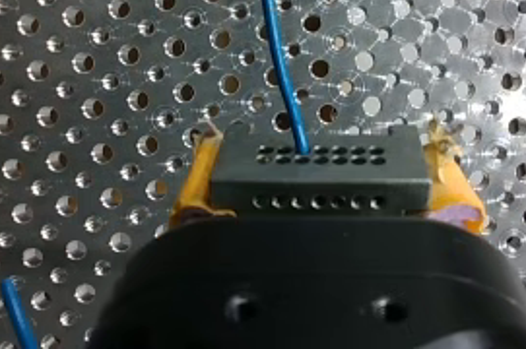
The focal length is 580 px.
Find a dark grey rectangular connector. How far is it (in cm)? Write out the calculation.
Location: (361, 175)
Endpoints: (214, 170), (426, 170)
Size in the image = 426 - 214 = 212 px
Actual size ≈ 4.0 cm
Distance = focal length × actual size / size in the image = 580 × 4.0 / 212 = 10.9 cm
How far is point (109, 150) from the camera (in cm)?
25.8
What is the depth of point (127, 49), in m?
0.26
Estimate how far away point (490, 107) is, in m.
0.26
